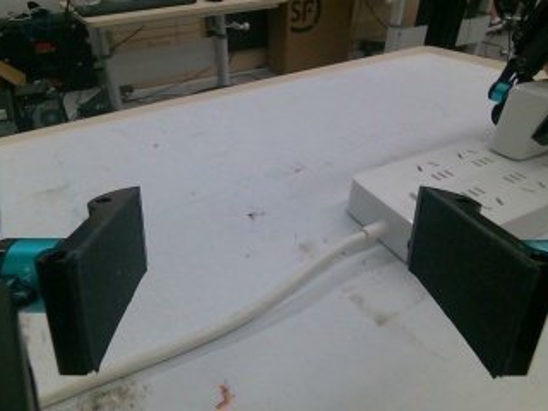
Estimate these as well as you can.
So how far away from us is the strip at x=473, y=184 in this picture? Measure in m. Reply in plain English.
It's 0.265 m away.
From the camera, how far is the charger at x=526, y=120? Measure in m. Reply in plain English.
Roughly 0.280 m.
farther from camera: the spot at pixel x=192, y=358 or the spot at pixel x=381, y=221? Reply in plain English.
It would be the spot at pixel x=381, y=221.
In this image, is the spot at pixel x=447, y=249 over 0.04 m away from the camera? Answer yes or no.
yes
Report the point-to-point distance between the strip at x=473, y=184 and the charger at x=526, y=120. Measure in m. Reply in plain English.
Around 0.066 m, point to point.
